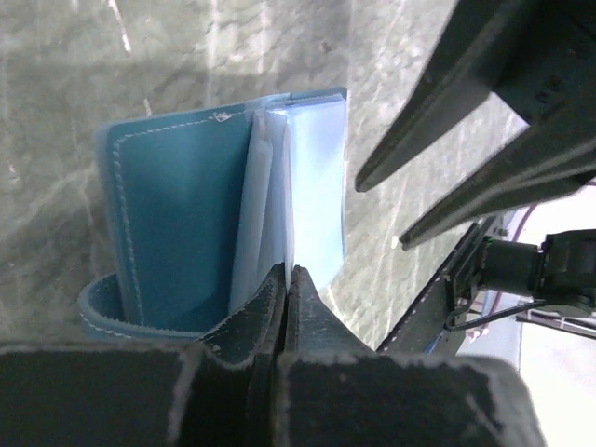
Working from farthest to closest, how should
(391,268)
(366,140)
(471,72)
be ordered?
(391,268), (366,140), (471,72)

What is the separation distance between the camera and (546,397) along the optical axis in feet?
3.250

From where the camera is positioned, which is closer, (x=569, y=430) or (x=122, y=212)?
(x=122, y=212)

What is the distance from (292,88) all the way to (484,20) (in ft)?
0.344

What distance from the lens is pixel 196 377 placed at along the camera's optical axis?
0.035m

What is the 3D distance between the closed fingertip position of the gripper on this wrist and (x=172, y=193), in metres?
0.051

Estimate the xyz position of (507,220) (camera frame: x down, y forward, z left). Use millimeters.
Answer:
(-5, 597, -318)

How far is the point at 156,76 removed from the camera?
151mm

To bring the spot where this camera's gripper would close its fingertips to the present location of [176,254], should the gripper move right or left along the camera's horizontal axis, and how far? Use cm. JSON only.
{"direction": "left", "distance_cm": 4.0}

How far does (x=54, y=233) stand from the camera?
0.130 m

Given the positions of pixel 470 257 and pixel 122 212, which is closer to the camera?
pixel 122 212

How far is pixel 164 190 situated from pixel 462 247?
394 mm

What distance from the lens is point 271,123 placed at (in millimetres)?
163

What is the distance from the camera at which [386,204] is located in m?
0.302

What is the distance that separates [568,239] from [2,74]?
480 mm

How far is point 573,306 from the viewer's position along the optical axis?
1.292ft

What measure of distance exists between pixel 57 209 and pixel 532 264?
461 millimetres

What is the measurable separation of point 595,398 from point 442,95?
113.0cm

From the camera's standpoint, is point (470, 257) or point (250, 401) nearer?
point (250, 401)

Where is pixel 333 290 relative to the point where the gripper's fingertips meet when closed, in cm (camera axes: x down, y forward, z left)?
(2.4, 10.8, -2.5)

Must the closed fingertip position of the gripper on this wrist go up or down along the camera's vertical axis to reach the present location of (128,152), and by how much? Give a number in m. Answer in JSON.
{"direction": "up", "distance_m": 0.040}

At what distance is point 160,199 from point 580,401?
3.884 feet

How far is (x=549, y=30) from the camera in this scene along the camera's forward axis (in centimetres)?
13.7

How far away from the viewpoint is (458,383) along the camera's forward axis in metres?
0.032

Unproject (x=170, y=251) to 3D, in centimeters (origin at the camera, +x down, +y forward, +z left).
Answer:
(1.0, 13.9, 4.3)

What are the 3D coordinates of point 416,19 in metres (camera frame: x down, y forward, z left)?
(-0.158, 0.308, -0.092)

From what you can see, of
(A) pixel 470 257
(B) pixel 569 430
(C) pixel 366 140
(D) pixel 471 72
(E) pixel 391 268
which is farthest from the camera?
(B) pixel 569 430
